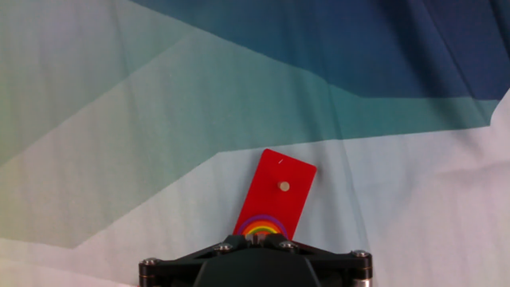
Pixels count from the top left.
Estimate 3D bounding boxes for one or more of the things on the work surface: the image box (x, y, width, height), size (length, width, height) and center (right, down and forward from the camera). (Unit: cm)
- red rectangular block: [234, 149, 82, 90], [9.0, 5.9, 7.2], [2.2, 5.5, 34.7] cm

